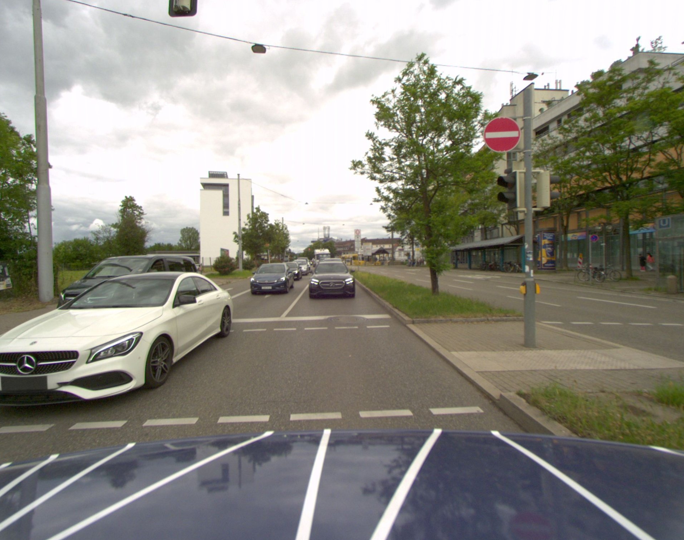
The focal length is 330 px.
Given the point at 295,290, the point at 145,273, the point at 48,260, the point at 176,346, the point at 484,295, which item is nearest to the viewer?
the point at 176,346

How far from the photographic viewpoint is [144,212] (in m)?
68.8

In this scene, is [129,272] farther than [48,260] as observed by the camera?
No

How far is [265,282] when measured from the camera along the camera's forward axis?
1469cm

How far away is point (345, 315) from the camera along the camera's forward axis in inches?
379

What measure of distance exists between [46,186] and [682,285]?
26.7 meters

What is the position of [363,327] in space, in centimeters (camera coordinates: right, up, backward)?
(50, -139, -797)

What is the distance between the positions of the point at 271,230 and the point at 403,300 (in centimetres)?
3400

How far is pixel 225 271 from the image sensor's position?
2952cm

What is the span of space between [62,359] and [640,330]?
10.7 m

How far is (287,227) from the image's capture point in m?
69.0

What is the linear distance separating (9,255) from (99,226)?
55.5m

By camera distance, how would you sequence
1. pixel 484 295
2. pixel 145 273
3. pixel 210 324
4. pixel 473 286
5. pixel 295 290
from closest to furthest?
pixel 210 324 → pixel 145 273 → pixel 484 295 → pixel 295 290 → pixel 473 286

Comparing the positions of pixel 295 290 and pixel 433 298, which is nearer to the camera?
pixel 433 298

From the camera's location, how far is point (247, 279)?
90.7 ft

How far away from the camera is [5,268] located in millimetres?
10626

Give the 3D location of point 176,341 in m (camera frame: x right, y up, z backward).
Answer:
(-2.37, -1.02, -4.55)

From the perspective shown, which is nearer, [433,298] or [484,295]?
[433,298]

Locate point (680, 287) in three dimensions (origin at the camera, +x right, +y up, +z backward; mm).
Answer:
(15580, -781, -15837)

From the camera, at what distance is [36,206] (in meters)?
10.7

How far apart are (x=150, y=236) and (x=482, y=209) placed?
59036 mm

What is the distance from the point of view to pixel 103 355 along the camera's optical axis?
3.38m

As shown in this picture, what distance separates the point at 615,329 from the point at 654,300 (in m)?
9.47
